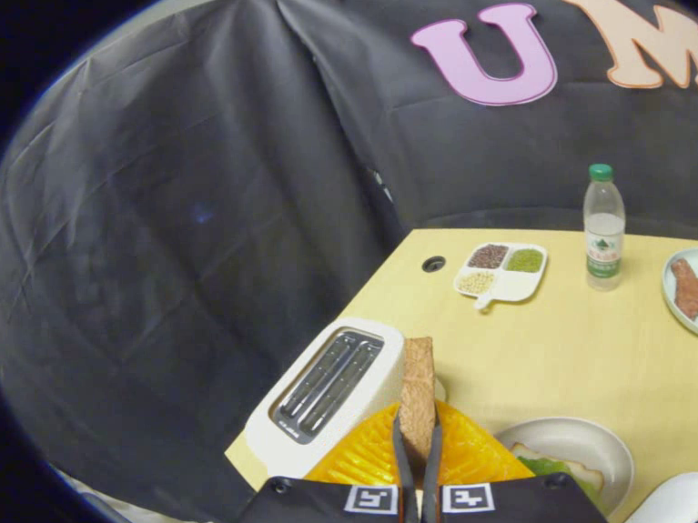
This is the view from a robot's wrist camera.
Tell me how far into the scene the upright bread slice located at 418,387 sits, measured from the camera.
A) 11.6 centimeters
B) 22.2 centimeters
A
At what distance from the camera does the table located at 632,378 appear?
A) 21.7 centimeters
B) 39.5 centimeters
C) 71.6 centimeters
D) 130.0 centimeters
A
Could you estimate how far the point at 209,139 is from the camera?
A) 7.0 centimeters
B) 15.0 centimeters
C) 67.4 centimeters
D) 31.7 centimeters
C
